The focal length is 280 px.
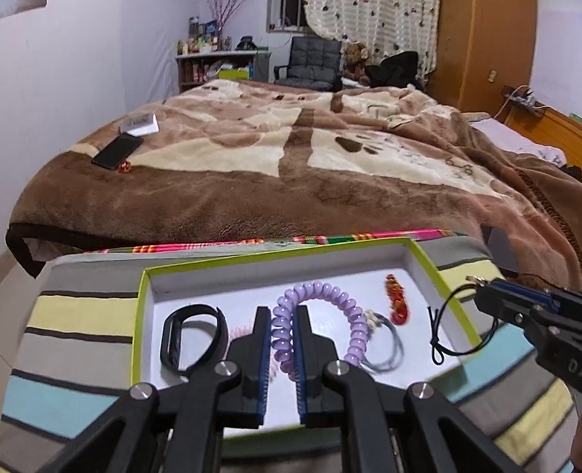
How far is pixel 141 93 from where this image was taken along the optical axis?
1.596 metres

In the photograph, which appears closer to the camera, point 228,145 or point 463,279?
point 463,279

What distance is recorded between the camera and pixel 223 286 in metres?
0.253

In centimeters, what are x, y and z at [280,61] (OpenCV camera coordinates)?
(-7.7, -159.5, 214.9)

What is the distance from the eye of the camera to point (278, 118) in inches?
32.82

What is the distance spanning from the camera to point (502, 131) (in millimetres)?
1122

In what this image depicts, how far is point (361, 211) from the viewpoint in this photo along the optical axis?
0.516 metres

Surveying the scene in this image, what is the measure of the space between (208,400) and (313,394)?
0.094 feet

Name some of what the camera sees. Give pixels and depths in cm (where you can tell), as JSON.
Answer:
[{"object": "black band", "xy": [190, 333]}, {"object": "purple spiral bracelet", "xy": [331, 294]}, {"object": "brown blanket", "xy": [284, 169], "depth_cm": 59.9}, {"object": "striped cushion", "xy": [77, 338], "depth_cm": 18.5}, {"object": "red knotted charm", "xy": [397, 304], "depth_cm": 24.5}, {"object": "black phone", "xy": [117, 152], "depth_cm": 58.7}]

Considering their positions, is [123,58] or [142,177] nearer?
[142,177]

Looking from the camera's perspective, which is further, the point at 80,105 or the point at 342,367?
the point at 80,105

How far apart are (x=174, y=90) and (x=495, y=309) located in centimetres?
253.6

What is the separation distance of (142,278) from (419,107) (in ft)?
4.204

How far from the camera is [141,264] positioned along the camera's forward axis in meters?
0.266

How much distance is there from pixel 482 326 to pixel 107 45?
2.022m

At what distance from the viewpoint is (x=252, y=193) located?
1.597ft

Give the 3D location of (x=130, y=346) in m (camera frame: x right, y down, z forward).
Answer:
(-0.138, 0.094, 0.195)

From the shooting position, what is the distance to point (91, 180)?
0.486 meters
